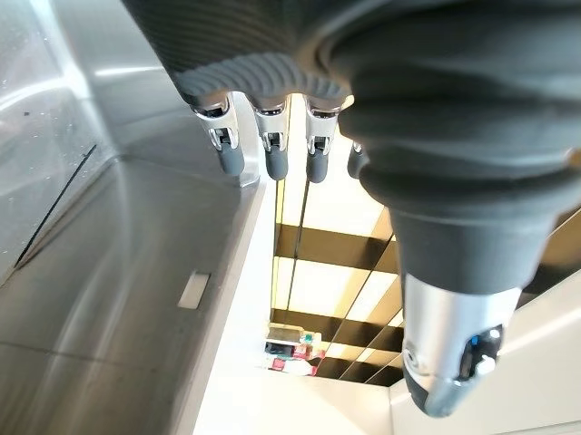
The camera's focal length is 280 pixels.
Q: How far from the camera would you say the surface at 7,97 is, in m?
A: about 0.280 meters
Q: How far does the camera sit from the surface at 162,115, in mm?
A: about 380 millimeters
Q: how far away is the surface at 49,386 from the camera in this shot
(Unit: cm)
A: about 24.8 centimeters
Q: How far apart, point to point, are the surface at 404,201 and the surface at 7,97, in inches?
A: about 15.9 inches
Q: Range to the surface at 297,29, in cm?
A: about 5.8 centimeters
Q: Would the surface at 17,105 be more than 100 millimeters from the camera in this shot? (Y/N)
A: Y
